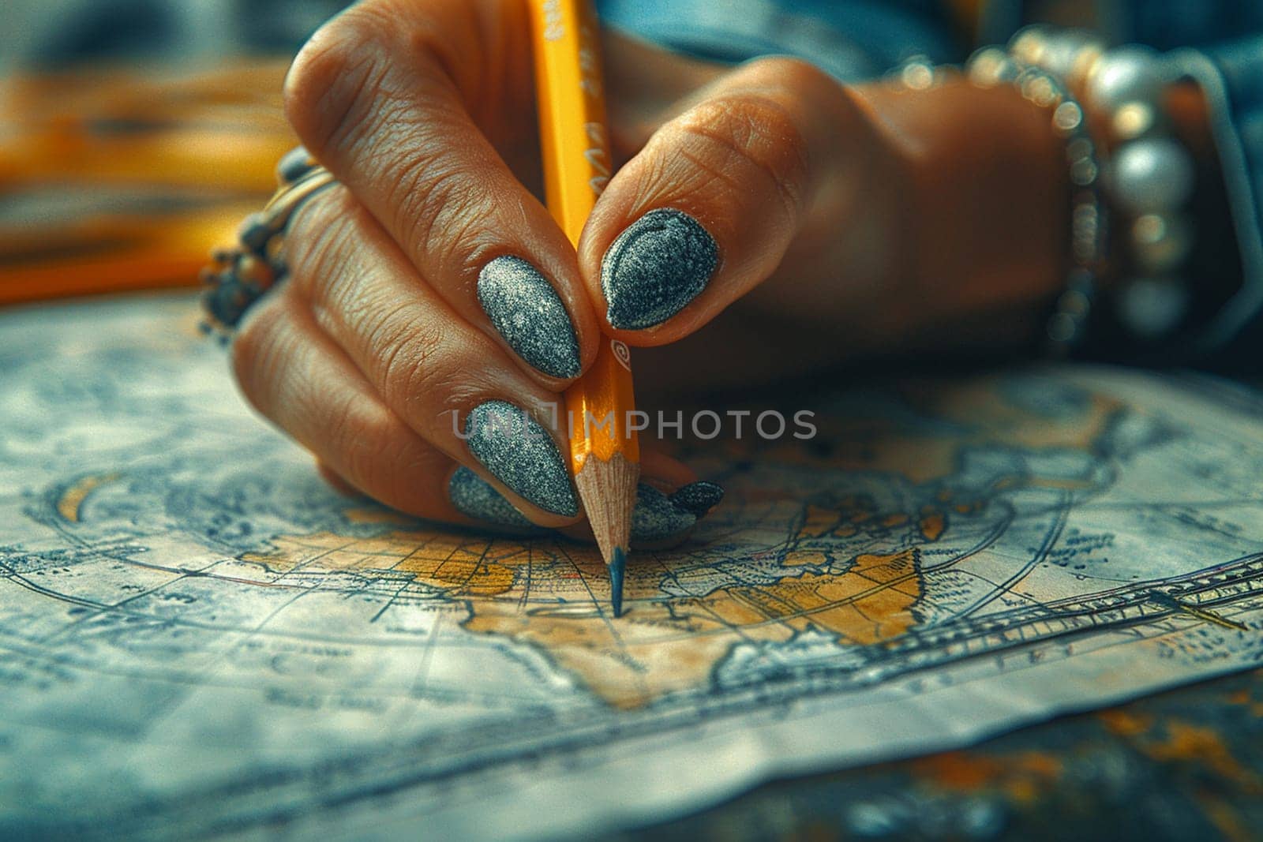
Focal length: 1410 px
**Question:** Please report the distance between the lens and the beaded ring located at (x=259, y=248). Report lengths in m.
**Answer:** Maybe 0.155 m.

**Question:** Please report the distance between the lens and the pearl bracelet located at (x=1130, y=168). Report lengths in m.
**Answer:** Maybe 0.179 m.

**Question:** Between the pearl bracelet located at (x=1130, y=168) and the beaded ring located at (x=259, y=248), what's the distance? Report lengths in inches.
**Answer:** approx 4.2 in

